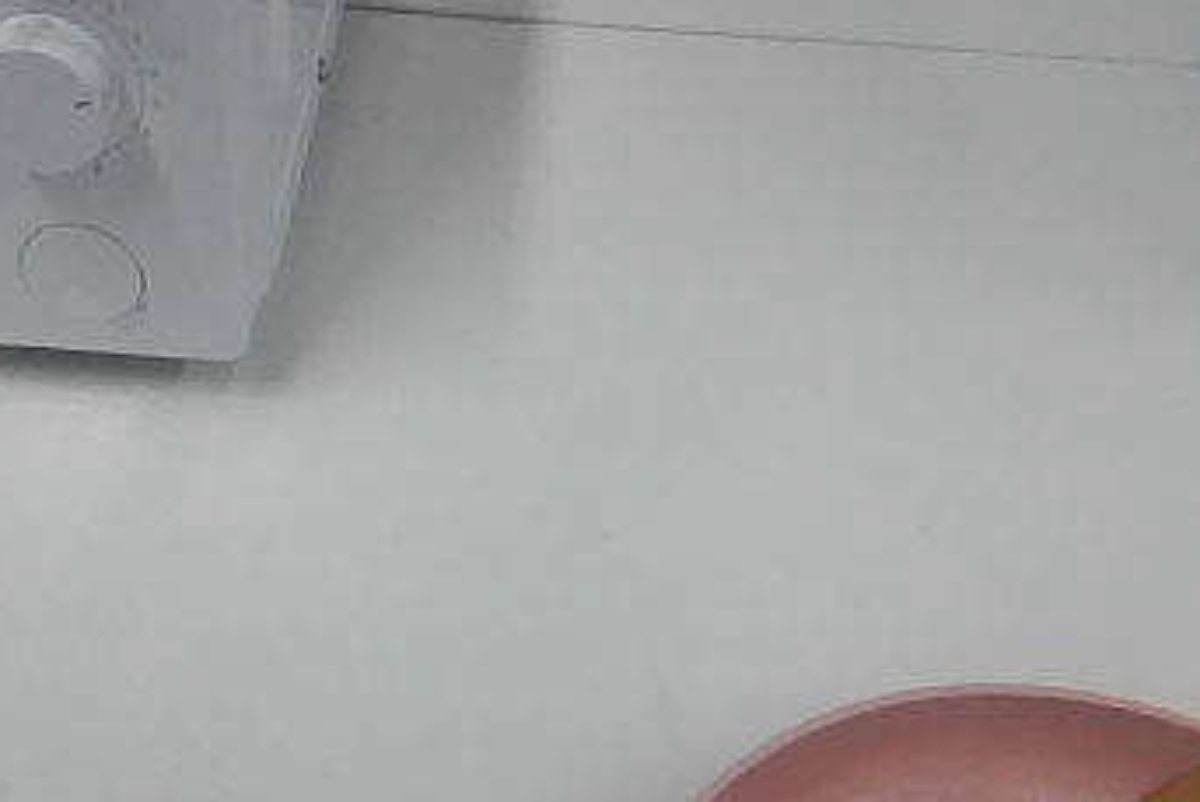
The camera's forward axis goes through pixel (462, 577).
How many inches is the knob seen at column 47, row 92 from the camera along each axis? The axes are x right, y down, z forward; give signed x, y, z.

(-4.1, -4.8, 17.5)

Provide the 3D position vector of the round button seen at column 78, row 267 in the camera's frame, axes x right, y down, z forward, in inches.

(-4.3, -3.4, 19.7)

